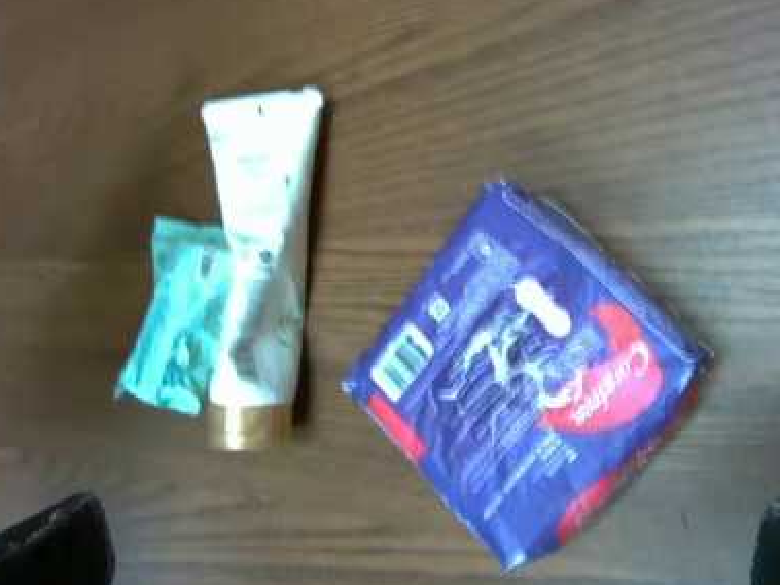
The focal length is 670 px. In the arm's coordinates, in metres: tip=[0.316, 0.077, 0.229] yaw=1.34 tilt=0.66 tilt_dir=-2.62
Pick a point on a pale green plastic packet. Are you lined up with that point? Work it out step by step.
Pale green plastic packet: pixel (167, 373)
Where the gripper would land if lowered straight down: (652, 393)
Error right in the image ≈ -0.289 m
Error up in the image ≈ -0.010 m (measured in the arm's xy plane; from this camera angle, the point appears above the landing spot)
Image right, in the arm's axes = (cos(yaw), sin(yaw)) = (cos(1.34), sin(1.34)) = (0.229, 0.973)
Image up, in the arm's axes = (-sin(yaw), cos(yaw)) = (-0.973, 0.229)
Move = error right × image right + error up × image up = -0.289 × (0.229, 0.973) + (-0.010) × (-0.973, 0.229) = (-0.056, -0.283) m
Target = tip + move = (0.316, 0.077) + (-0.056, -0.283) = (0.260, -0.206) m
Distance to move = √((-0.056)² + (-0.283)²) = 0.288 m
Lined up (within 0.02 m)? 0.288 ≥ 0.02, so no
